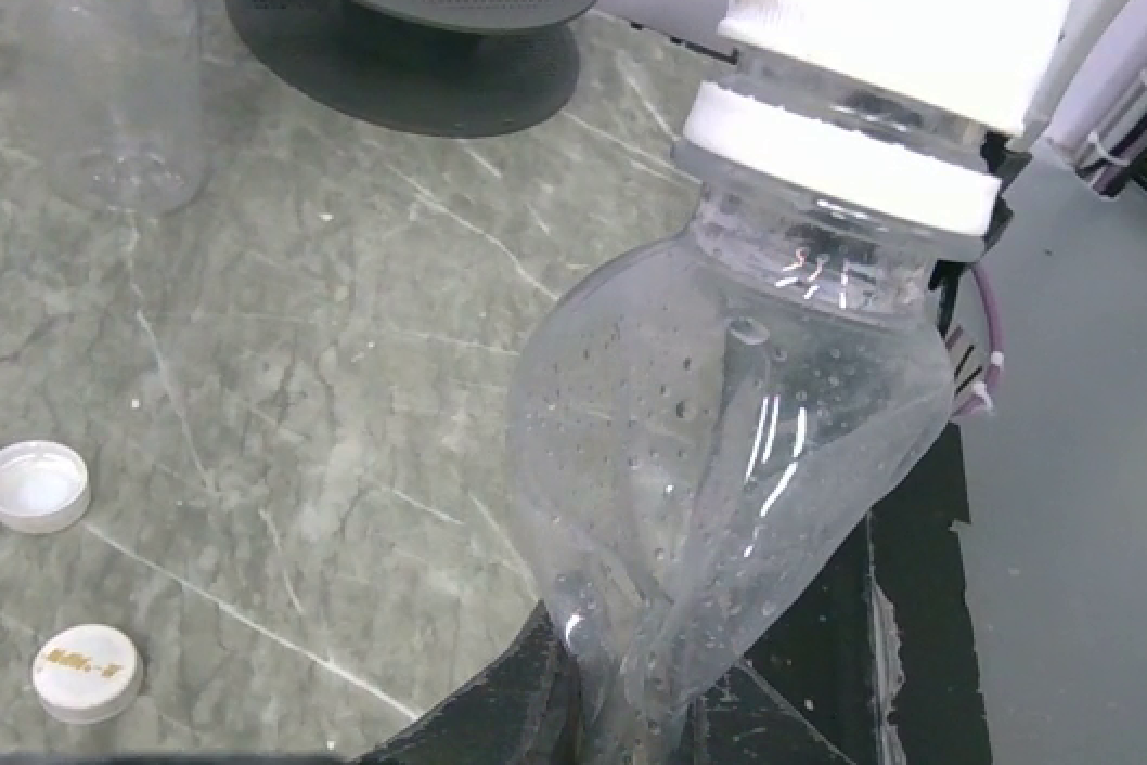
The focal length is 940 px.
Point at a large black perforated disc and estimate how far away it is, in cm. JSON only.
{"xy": [426, 74], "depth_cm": 51.4}
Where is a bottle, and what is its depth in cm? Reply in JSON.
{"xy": [733, 380], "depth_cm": 8.6}
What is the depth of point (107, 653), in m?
0.299
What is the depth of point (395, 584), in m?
0.358
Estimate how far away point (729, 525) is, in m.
0.086
